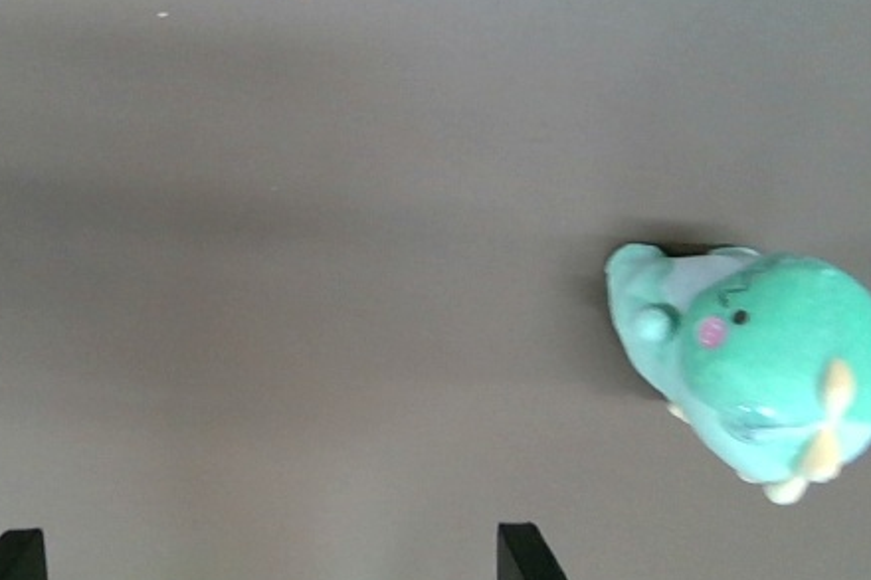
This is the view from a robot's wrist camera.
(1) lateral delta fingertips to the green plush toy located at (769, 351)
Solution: right: 23.7 cm
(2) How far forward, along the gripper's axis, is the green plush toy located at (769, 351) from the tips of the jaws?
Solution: roughly 21.6 cm
